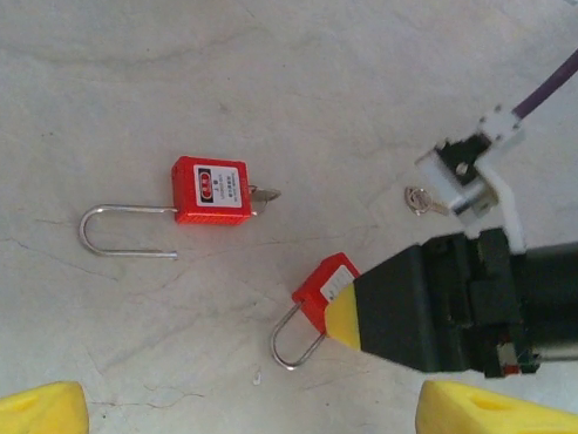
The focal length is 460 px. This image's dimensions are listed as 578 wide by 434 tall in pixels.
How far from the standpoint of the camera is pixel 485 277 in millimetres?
215

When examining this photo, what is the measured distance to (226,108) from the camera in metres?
0.335

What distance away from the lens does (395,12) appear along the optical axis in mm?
492

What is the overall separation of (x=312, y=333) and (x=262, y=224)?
8.2 centimetres

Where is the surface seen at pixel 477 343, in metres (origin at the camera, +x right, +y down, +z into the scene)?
(0.086, 0.058, 0.215)

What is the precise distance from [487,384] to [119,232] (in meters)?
0.319

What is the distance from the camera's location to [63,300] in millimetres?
236

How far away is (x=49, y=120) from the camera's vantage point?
26.2 centimetres

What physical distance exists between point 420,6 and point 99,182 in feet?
1.364

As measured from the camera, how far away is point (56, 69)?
0.275 m

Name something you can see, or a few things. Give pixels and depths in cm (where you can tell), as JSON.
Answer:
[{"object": "key", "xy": [266, 195], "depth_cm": 31.8}, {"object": "small metal ring", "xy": [419, 198]}]

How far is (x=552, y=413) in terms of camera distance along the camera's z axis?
0.077 m

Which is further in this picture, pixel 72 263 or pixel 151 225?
pixel 151 225

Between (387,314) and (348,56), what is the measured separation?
11.00 inches

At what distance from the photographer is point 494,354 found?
209 mm

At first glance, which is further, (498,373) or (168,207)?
(168,207)

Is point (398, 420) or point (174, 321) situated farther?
point (398, 420)

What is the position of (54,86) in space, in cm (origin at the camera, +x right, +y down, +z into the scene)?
(-14.3, -8.0, 27.0)
